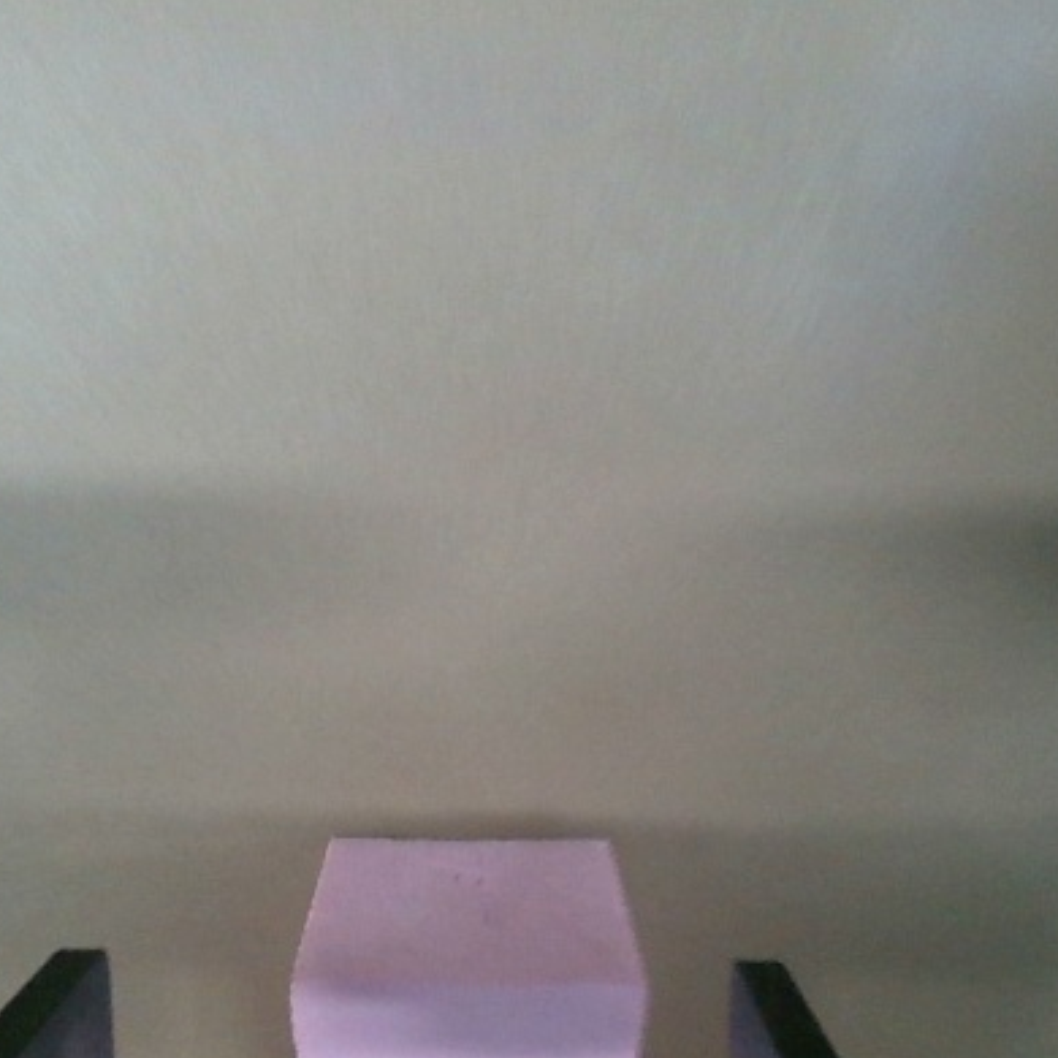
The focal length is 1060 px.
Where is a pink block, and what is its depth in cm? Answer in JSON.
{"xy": [470, 996], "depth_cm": 18.4}
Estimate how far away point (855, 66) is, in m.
0.204
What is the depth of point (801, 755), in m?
0.235
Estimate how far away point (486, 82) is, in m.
0.205
